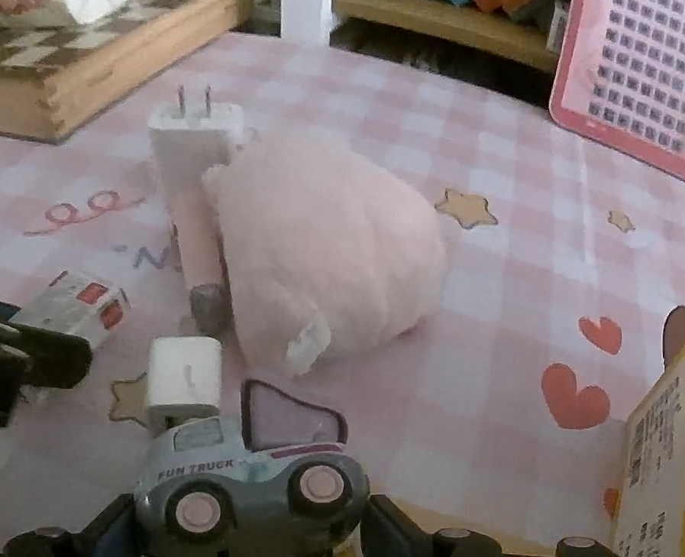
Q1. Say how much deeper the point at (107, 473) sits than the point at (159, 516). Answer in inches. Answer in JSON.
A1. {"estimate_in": 2.7}

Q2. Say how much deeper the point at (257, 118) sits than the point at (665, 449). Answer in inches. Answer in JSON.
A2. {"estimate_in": 7.7}

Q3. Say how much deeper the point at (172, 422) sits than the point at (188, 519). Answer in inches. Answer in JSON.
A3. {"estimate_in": 2.7}

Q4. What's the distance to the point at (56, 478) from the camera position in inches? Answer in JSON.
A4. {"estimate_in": 6.7}

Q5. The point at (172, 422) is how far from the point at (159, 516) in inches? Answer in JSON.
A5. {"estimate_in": 2.8}

